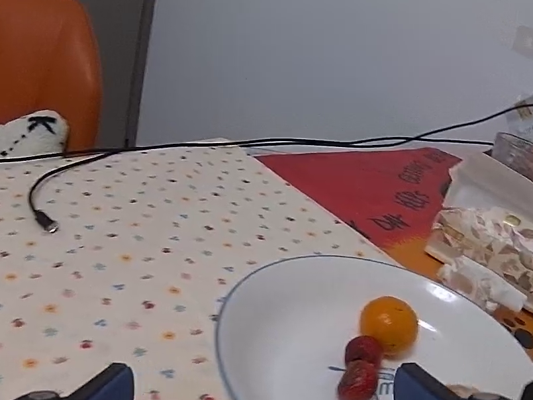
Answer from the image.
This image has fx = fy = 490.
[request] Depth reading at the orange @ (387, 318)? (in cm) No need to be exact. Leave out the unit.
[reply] 30
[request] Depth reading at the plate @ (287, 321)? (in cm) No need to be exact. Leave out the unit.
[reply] 31
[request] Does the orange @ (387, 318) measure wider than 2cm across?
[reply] Yes
